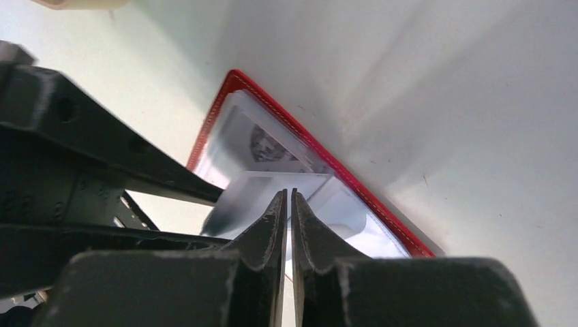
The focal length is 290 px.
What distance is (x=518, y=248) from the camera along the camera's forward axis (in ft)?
0.445

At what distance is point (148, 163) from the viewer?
0.125 m

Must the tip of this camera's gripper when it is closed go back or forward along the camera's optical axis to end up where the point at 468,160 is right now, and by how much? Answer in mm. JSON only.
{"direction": "back", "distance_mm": 18}

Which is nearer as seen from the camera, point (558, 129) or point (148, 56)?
point (558, 129)

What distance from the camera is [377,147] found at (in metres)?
0.151

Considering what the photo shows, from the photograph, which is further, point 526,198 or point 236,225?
point 236,225

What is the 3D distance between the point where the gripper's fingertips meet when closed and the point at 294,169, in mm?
23

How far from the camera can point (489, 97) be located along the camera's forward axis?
0.118 metres

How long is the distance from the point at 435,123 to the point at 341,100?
4.6cm

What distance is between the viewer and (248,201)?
162mm

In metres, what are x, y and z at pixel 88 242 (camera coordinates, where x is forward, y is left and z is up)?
(0.105, 0.073, -0.029)

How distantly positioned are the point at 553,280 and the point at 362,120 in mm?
114

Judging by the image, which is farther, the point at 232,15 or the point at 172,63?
the point at 172,63

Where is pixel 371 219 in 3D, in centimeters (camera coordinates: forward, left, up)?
(15.9, -4.3, -3.0)

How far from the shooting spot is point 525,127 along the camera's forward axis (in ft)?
0.381

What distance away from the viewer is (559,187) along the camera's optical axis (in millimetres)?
118

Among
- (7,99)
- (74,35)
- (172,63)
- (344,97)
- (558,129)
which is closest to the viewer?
(7,99)

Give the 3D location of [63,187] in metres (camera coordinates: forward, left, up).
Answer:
(0.116, 0.091, -0.010)

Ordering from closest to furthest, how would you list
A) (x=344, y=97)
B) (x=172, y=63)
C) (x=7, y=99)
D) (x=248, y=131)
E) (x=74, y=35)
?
(x=7, y=99)
(x=344, y=97)
(x=248, y=131)
(x=172, y=63)
(x=74, y=35)

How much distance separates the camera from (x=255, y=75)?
17.1cm

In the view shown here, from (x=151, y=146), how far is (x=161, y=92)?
0.110 m

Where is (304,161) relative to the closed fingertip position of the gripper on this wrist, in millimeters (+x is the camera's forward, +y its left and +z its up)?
(13, -9, 18)

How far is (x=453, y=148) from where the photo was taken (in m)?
0.133

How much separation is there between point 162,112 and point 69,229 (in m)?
0.147

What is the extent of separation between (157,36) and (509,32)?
199mm

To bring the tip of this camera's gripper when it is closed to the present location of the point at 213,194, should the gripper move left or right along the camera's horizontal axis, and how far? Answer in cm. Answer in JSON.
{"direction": "left", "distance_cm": 3.9}
